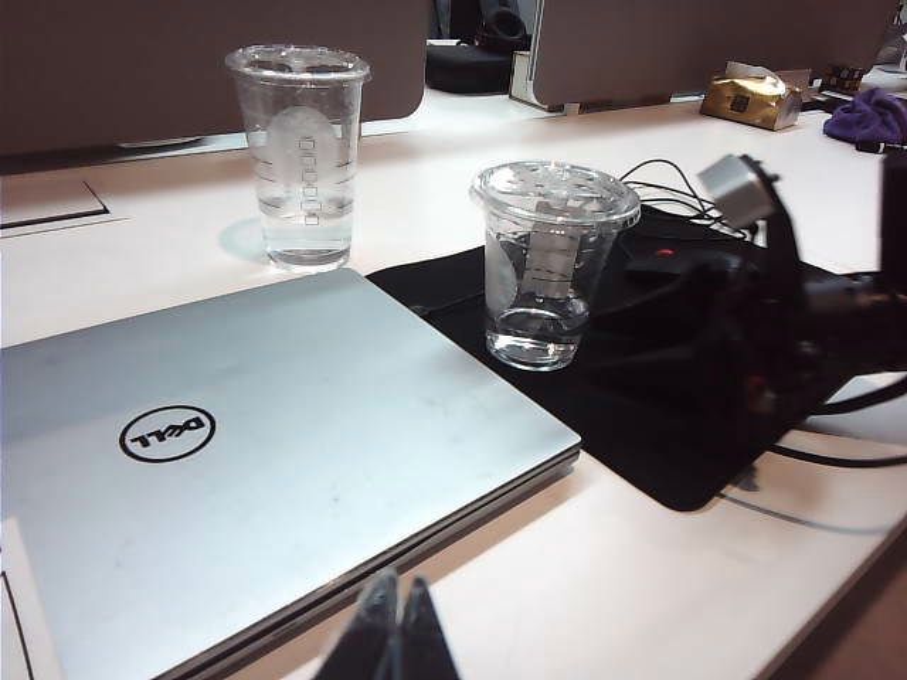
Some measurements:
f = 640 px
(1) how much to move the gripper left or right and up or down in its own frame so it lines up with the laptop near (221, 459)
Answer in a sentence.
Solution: In the gripper's own frame, pointing the fingers straight at the laptop near (221, 459) calls for a shift of 100 mm left and 105 mm down.
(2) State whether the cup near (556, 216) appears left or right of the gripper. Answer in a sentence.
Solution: Measured against the claw, the cup near (556, 216) lies right.
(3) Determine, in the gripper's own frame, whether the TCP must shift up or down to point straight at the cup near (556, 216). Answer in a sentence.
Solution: In the tool frame, pointing straight at the cup near (556, 216) requires the gripper to move down.
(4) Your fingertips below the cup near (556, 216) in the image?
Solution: Yes.
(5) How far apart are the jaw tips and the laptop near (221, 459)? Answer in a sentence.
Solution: The laptop near (221, 459) lies roughly 216 mm from the fingertips.
